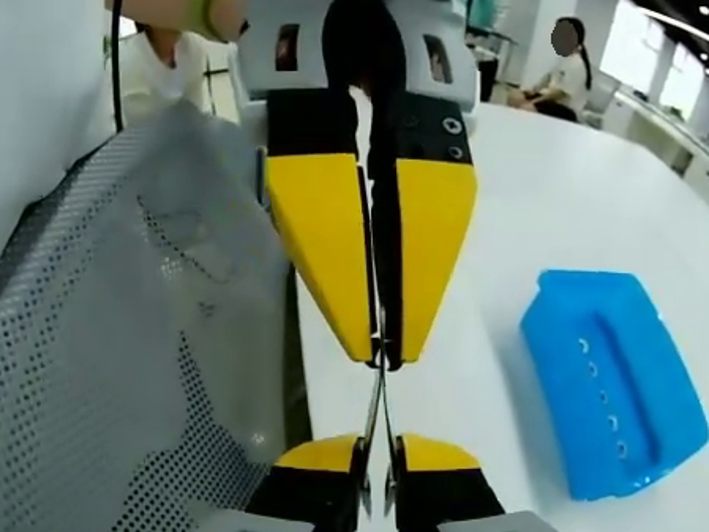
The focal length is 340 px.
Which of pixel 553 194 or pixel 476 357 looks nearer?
pixel 476 357

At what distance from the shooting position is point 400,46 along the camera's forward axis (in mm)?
88

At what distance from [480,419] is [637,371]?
6.14 inches

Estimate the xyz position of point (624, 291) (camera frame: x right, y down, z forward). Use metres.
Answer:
(0.236, 0.021, 0.222)

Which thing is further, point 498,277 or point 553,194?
point 553,194

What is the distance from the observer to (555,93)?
176.2cm

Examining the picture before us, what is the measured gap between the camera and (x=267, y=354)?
21.6 centimetres

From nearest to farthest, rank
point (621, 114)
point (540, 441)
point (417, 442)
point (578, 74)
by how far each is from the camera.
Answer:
point (417, 442) → point (540, 441) → point (578, 74) → point (621, 114)

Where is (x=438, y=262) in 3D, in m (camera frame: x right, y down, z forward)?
(0.019, -0.001, 0.076)

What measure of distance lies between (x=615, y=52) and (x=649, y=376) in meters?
5.29

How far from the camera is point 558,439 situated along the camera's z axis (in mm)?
173

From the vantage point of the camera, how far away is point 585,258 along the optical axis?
0.31 metres

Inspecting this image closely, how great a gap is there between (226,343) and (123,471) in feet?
0.33

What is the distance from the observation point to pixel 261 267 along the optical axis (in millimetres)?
239

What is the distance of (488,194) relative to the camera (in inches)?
14.91

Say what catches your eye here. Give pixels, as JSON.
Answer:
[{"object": "tweezers", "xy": [375, 414]}]

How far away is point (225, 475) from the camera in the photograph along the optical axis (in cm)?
14.8

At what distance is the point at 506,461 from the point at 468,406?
46 mm
